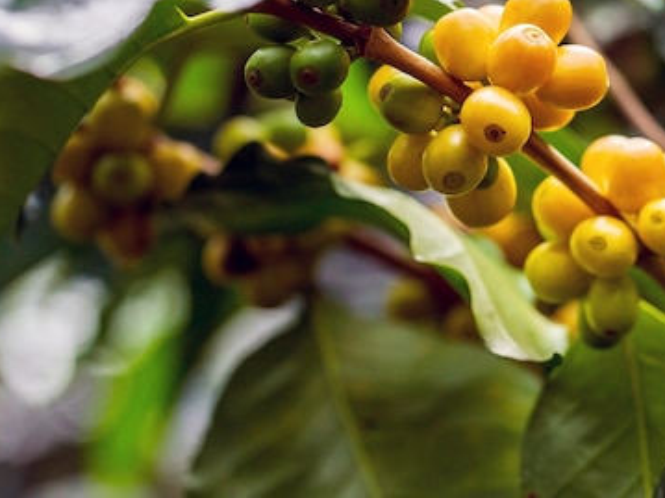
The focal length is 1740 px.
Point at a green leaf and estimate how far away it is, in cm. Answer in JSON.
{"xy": [378, 208], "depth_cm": 37.1}
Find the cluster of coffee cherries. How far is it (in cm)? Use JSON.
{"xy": [493, 100], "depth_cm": 30.9}
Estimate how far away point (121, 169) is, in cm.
41.5
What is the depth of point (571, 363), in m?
0.375
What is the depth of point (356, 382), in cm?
43.6
